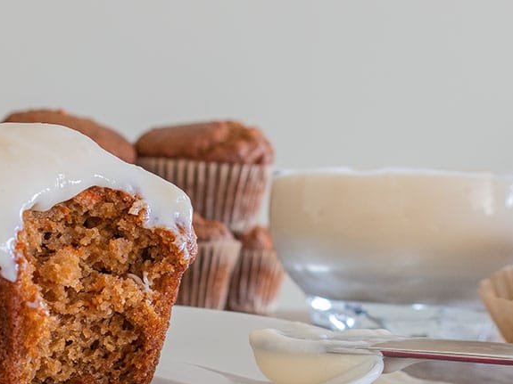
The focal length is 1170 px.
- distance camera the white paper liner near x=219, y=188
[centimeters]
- It's roughly 54.7 centimeters from the lens.
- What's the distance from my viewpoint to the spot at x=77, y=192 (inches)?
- Somewhere near 9.6 inches.
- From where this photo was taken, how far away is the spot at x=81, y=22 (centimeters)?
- That's 77.9 centimeters.
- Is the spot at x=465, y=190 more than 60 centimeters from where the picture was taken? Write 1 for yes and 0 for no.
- 0
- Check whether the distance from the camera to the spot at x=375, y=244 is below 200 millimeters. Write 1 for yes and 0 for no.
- 0
